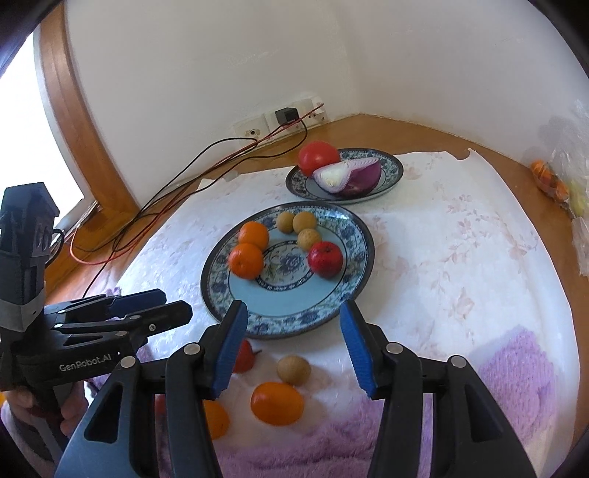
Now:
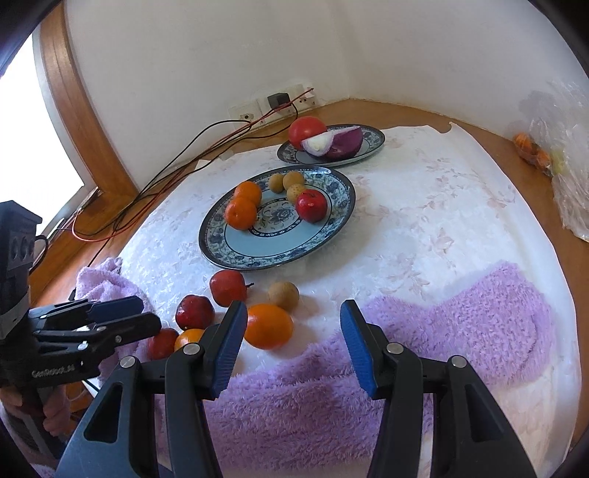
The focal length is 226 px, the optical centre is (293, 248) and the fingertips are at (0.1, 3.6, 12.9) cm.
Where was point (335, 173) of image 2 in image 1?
[351, 215]
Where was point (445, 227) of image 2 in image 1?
[466, 286]
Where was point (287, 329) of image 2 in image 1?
[297, 408]
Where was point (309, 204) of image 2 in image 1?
[323, 259]
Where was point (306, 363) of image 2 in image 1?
[318, 446]
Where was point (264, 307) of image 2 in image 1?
[272, 386]
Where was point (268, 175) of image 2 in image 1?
[276, 210]
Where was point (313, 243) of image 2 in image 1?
[326, 306]
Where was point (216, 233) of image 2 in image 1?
[219, 279]
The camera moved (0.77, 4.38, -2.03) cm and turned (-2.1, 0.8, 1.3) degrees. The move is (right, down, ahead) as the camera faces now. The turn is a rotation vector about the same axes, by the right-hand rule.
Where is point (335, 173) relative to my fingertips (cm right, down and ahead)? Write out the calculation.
In image 1: (351, 215)
Lens distortion: too large to triangulate
Depth by eye: about 25.1 cm
Right of the camera: about 4.9 cm
Down from the camera: about -8.8 cm
From the fingertips = (right, down, depth) - fingertips = (4.9, -8.8, 25.1) - (0.1, 3.6, 12.9) = (4.8, -12.4, 12.2) cm
Between the fingers? no
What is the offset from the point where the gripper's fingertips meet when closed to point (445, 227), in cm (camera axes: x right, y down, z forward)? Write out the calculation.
In image 1: (466, 286)
Lens distortion: too large to triangulate
Depth by eye: about 17.6 cm
Right of the camera: about 14.1 cm
Down from the camera: about -2.0 cm
From the fingertips = (right, down, depth) - fingertips = (14.1, -2.0, 17.6) - (0.1, 3.6, 12.9) = (14.0, -5.6, 4.7) cm
Between the fingers? no
